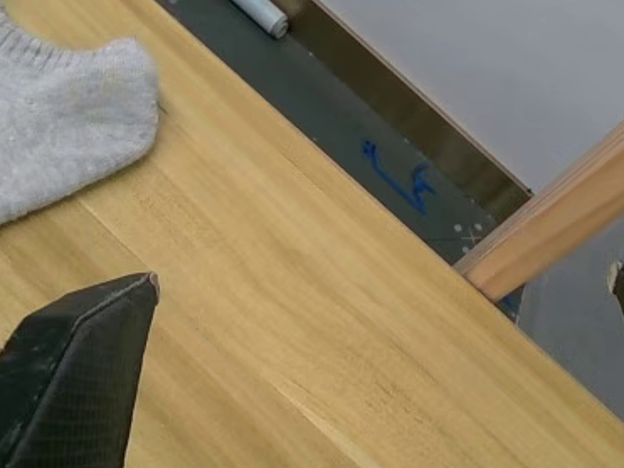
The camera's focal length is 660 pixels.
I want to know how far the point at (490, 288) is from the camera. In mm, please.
331

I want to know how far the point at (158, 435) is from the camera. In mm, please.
213

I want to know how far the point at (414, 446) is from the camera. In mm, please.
242

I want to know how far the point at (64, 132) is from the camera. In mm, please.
260

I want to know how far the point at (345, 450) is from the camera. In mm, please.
233

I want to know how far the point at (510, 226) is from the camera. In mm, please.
326

